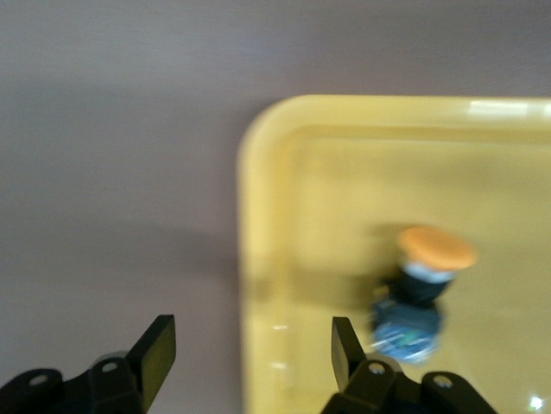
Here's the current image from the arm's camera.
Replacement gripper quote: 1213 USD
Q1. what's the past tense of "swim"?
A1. swam

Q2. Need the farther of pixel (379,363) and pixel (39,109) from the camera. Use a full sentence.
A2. Of pixel (379,363) and pixel (39,109), the camera is farther from pixel (39,109).

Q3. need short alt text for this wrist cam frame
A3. A robot gripper over a yellow tray holding a blurry orange-capped object, on a grey surface.

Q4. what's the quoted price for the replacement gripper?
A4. 1213 USD

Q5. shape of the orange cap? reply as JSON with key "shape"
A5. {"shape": "round"}

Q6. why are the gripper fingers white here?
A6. They aren't white, the gripper fingers are black.

